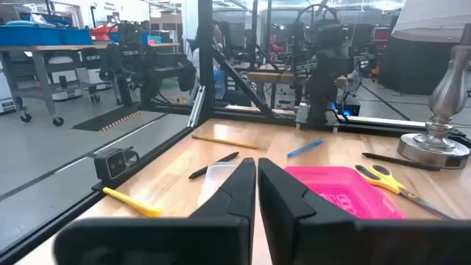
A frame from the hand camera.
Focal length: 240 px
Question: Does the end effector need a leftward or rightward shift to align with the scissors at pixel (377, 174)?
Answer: right

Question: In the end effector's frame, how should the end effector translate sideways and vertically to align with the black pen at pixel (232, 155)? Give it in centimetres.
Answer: left by 1.6 and down by 18.4

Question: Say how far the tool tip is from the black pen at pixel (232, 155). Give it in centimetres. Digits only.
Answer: 43.0

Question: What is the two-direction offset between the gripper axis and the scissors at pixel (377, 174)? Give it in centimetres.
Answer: right by 26.6 and down by 18.4

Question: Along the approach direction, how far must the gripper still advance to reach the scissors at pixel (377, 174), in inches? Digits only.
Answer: 12.1

